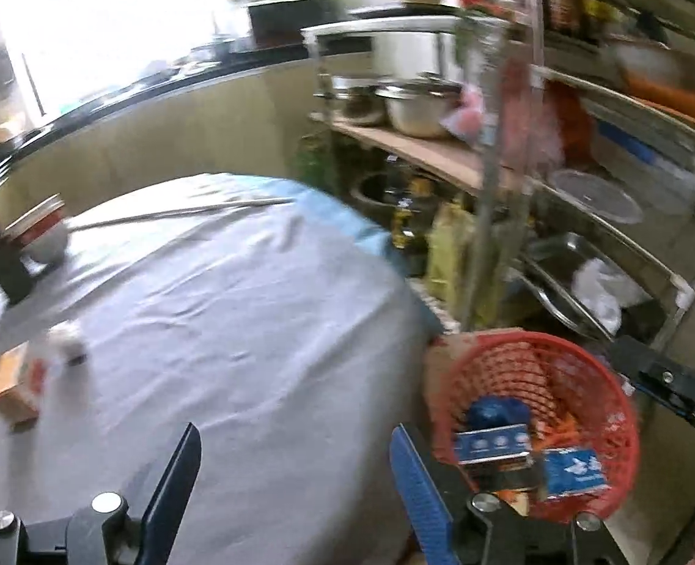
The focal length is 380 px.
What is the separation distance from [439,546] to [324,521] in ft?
0.619

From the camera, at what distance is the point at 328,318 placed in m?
0.368

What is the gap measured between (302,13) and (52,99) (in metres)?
1.441

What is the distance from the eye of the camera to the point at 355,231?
49.0cm

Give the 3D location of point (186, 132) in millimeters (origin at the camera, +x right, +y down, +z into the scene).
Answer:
(-661, -665, 1420)

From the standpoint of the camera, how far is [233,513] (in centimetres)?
22.3

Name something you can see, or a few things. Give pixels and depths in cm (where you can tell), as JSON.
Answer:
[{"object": "blue box", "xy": [571, 470], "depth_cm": 30.5}, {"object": "red-and-white bowl", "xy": [40, 228], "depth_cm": 47.5}, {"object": "crumpled blue wrapper", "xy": [495, 412], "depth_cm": 38.7}, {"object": "orange carton", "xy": [8, 394], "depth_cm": 25.5}, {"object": "red mesh basket", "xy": [593, 377]}, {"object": "black stand", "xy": [8, 274], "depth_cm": 43.9}]

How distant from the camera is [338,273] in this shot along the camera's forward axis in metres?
0.419

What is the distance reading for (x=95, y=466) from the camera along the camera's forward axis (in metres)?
0.246

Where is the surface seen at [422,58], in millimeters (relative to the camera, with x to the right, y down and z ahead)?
(313, -866, 1248)

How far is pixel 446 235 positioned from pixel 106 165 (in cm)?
138.7

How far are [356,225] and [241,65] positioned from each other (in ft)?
4.336

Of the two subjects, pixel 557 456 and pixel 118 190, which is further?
pixel 118 190

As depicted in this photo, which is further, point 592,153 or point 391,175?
point 391,175

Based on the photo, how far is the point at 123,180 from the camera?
1.386 metres

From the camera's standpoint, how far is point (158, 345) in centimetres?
35.9

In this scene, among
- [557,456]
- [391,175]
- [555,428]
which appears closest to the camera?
[557,456]

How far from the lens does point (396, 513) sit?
0.269 m
